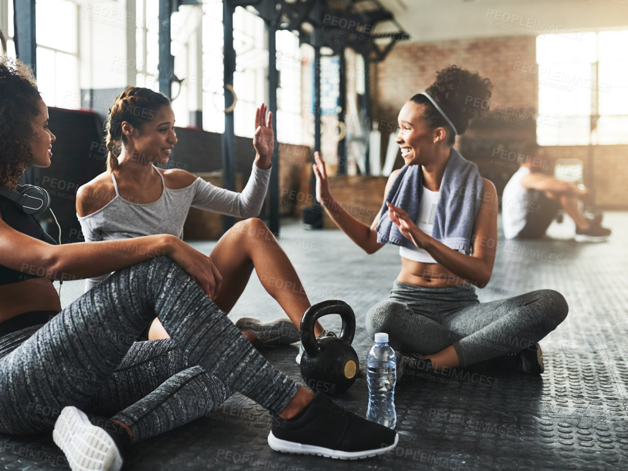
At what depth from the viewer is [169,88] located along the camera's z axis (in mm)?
5802

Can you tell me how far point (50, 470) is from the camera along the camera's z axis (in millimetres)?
1276

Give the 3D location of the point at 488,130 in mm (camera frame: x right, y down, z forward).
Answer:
(3875, -2323, 13214)

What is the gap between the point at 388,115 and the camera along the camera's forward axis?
1446 centimetres

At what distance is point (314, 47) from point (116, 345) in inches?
353

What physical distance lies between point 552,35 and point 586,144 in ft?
8.39

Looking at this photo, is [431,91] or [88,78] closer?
[431,91]

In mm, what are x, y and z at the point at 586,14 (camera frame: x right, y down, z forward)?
(5592, -4544, 12269)

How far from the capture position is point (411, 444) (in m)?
1.44

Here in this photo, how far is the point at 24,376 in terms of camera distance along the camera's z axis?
1201mm

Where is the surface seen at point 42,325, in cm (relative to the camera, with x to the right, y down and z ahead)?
(-65, 22, 140)

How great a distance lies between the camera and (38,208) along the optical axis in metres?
1.42

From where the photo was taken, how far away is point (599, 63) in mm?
13353

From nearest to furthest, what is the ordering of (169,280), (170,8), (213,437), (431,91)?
(169,280), (213,437), (431,91), (170,8)

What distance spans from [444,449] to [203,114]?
8615 millimetres

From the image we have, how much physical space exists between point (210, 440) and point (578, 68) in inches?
560

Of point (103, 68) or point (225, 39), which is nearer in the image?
point (225, 39)

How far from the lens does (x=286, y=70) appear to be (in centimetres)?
1237

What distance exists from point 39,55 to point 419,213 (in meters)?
6.08

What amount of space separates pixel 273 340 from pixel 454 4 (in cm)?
1172

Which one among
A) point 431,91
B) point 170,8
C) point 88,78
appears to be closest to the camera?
point 431,91

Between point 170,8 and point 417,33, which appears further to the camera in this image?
point 417,33

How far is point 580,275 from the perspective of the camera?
4392 mm
